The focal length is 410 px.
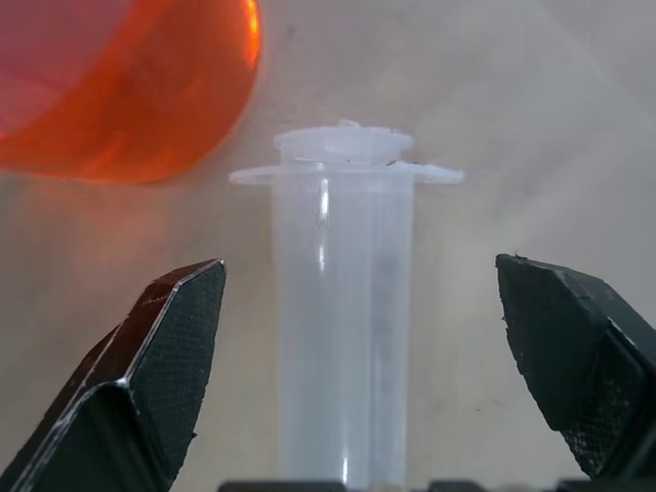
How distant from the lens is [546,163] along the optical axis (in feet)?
0.41

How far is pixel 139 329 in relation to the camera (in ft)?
0.22

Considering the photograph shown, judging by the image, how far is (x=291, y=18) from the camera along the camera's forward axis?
13.0 centimetres

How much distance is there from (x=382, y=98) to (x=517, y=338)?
8.0cm

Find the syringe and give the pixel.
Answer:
(343, 309)

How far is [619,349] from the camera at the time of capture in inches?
2.39

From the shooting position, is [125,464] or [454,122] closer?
[125,464]

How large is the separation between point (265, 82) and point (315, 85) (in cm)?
1.6

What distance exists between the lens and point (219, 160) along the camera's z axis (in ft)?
0.41

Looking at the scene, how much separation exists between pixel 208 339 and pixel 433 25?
115 millimetres

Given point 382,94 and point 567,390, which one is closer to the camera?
point 567,390

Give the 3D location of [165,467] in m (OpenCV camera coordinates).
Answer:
(-0.027, 0.038, 0.068)

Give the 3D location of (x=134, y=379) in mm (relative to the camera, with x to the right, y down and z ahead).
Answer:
(-27, 20, 59)

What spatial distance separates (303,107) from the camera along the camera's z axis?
0.13 meters

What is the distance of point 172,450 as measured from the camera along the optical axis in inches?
2.77

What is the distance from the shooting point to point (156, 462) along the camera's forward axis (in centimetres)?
6.6

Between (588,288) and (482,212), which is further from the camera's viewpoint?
(482,212)
